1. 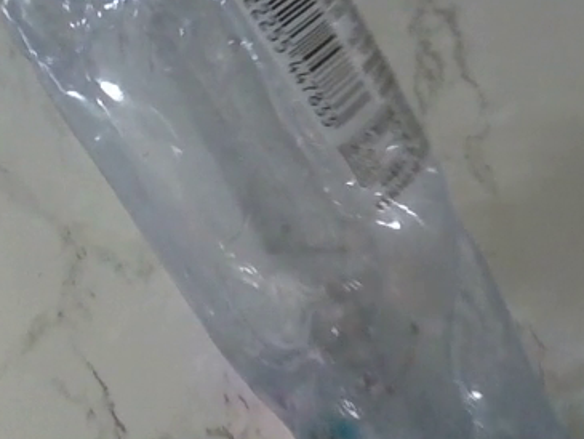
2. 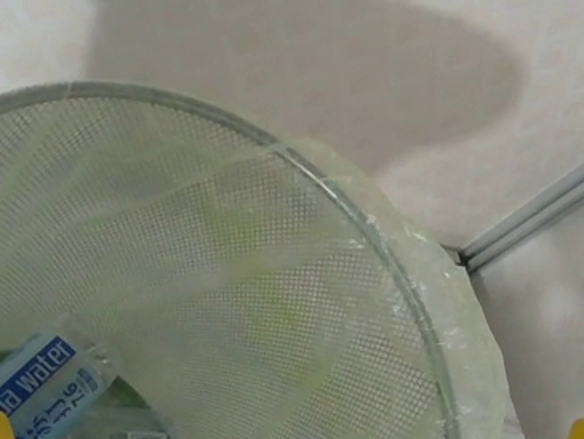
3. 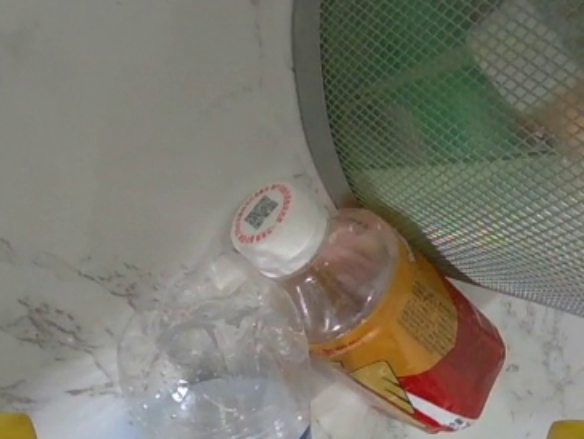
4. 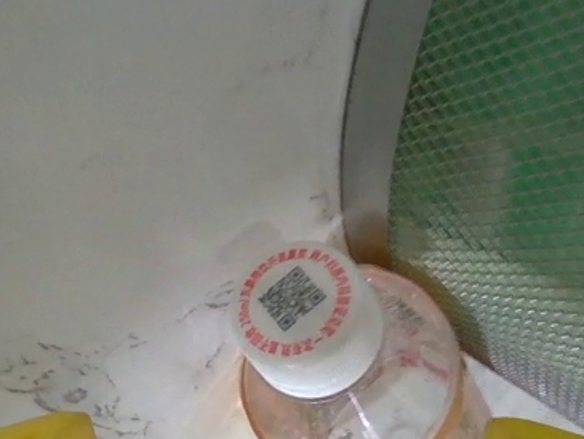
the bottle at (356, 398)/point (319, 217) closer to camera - The bottle at (356, 398)
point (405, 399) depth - 14.3 cm
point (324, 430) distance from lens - 14.5 cm
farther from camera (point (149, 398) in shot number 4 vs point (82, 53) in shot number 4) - Point (149, 398) in shot number 4
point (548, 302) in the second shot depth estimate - 84.5 cm
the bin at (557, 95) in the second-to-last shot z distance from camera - 16.6 cm
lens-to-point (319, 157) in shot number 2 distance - 33.8 cm
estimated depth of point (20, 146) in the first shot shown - 12.7 cm
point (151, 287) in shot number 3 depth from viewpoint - 22.1 cm
